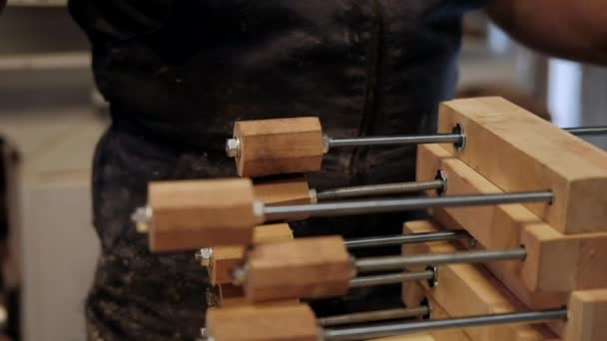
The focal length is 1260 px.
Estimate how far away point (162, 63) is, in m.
1.710
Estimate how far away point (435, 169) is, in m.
1.442
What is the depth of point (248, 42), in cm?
167.4
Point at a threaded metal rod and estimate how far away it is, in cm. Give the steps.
Location: (400, 203)
Endpoints: (263, 213), (550, 195)
Span in the image = sqrt((550 - 263)^2 + (213 - 195)^2) = 288 px
Actual span ≈ 27.0 cm
Distance from the camera = focal length * actual span / span in the image = 1260 * 27.0 / 288 = 118.1 cm
